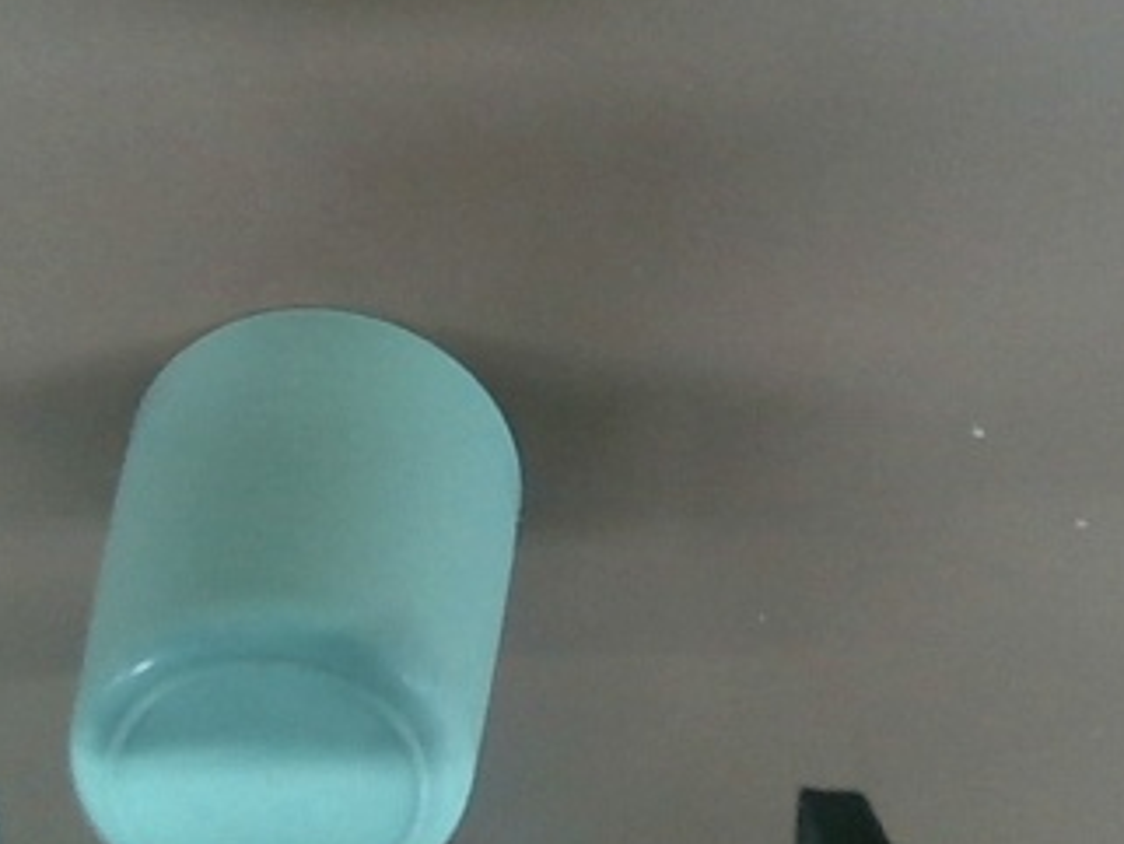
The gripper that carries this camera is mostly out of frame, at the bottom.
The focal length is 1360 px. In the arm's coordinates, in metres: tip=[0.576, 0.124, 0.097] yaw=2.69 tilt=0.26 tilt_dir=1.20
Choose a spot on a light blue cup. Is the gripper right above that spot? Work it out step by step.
Light blue cup: at (299, 604)
Spot straight below the gripper: (413, 730)
Gap right in the picture ≈ -0.014 m
Gap up in the picture ≈ 0.015 m
Picture right, in the arm's axes = (cos(yaw), sin(yaw)) = (cos(2.69), sin(2.69)) = (-0.900, 0.436)
Picture up, in the arm's axes = (-sin(yaw), cos(yaw)) = (-0.436, -0.900)
Move = gap right × picture right + gap up × picture up = -0.014 × (-0.900, 0.436) + 0.015 × (-0.436, -0.900) = (0.006, -0.020) m
New position = tip + move = (0.576, 0.124) + (0.006, -0.020) = (0.582, 0.104) m
Distance to move = √(0.006² + (-0.020)²) = 0.021 m
Lined up (within 0.02 m)? 0.021 ≥ 0.02, so no
